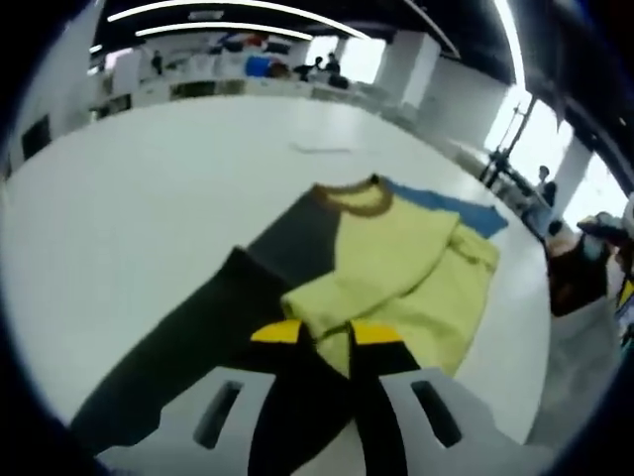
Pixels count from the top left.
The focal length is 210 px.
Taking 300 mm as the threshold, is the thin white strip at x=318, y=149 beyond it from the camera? yes
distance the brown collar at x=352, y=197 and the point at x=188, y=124 The 3D distance between the brown collar at x=352, y=197 and the point at x=188, y=124 comes to 410 mm.
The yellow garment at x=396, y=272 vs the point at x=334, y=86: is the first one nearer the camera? yes
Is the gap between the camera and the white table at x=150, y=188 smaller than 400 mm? yes
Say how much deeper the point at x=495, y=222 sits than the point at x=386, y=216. The difference in camera distance, the point at x=495, y=222 minus the point at x=386, y=216, is 144 mm.
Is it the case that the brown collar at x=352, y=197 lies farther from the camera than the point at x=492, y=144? no
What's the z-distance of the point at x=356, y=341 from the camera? The range from the camera to the point at x=356, y=341 is 88 mm.
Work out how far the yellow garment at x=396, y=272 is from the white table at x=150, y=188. Going straight from the yellow garment at x=396, y=272 to the white table at x=150, y=188 covers 301 mm.
